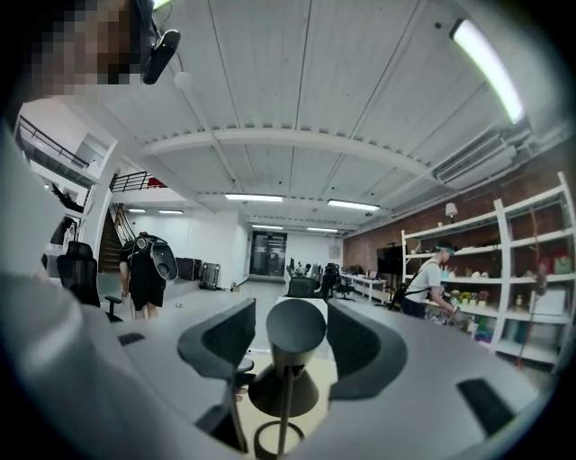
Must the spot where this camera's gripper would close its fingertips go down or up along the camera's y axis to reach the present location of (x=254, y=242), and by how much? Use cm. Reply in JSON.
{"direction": "down", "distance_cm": 21.0}

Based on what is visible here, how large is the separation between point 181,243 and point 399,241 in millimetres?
6648

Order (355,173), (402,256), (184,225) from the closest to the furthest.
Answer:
1. (355,173)
2. (402,256)
3. (184,225)

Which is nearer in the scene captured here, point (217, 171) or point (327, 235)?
point (217, 171)

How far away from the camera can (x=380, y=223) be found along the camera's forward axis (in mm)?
3737

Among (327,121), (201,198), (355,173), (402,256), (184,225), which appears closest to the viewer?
(327,121)

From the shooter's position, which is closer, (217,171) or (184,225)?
(217,171)

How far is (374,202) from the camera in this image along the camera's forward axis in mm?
3096

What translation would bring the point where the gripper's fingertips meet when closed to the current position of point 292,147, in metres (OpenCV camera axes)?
(0.023, -1.306, 1.648)

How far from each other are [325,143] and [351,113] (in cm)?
45.4

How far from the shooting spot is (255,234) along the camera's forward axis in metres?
4.93

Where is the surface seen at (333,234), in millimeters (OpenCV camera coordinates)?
(1607, -36, 5010)

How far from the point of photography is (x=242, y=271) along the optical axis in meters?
4.88

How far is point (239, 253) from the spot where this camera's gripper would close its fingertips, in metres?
4.98

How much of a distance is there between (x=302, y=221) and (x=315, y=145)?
132.55 inches

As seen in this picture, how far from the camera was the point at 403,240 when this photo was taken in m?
2.30

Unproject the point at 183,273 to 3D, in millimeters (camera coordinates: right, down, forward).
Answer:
(-3354, 1202, 3510)

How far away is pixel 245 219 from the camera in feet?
15.93

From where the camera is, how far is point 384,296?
10.250 ft

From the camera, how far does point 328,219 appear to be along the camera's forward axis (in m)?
4.68

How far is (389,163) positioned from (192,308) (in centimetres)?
422.0

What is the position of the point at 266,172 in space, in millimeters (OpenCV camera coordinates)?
(-444, -1165, 2358)

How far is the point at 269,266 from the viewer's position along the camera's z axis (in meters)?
4.81

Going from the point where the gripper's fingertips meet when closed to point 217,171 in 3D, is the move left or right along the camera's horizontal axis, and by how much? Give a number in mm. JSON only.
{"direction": "left", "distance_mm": 1423}

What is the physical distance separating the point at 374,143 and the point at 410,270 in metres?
2.59

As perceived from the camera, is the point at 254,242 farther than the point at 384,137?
Yes

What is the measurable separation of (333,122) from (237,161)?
1.62 m
